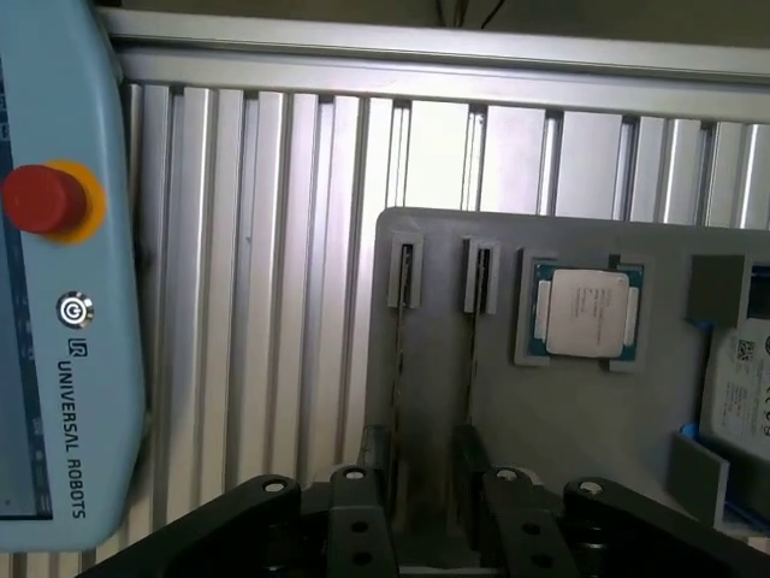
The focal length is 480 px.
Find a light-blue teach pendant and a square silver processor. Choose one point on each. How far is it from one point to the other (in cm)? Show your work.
Light-blue teach pendant: pixel (59, 301), depth ≈ 22.0 cm
Square silver processor: pixel (586, 313), depth ≈ 23.0 cm
Offset across the image ≈ 25.1 cm
Depth offset = 23.0 - 22.0 = 1.0 cm
Total distance = sqrt(offset across the image^2 + depth offset^2) = sqrt(25.1^2 + 1.0^2) = 25.1 cm
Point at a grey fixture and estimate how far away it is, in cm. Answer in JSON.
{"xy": [579, 444], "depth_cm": 24.7}
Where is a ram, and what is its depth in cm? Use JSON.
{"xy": [400, 371], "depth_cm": 24.6}
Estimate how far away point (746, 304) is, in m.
0.203
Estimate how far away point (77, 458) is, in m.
0.229
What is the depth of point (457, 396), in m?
0.247
